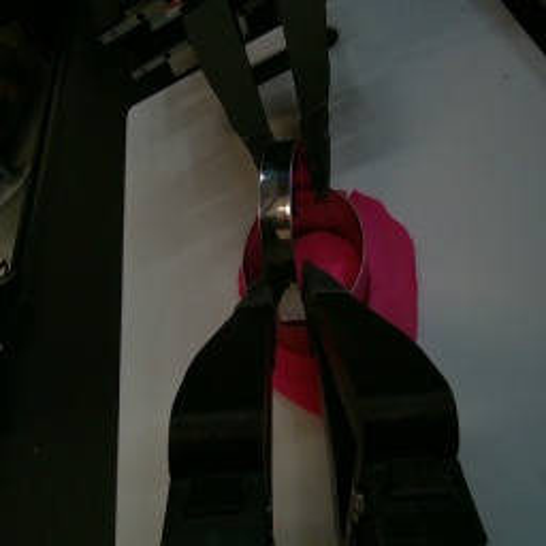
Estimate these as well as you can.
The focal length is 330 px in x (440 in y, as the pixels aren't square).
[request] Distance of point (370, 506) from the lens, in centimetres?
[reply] ~6.9 centimetres
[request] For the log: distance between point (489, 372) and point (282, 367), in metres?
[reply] ~0.103 metres
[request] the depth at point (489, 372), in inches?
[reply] ~6.5 inches
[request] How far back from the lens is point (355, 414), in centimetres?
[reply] ~7.6 centimetres
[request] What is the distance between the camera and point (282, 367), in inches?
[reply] ~6.6 inches
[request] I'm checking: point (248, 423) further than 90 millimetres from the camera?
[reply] no
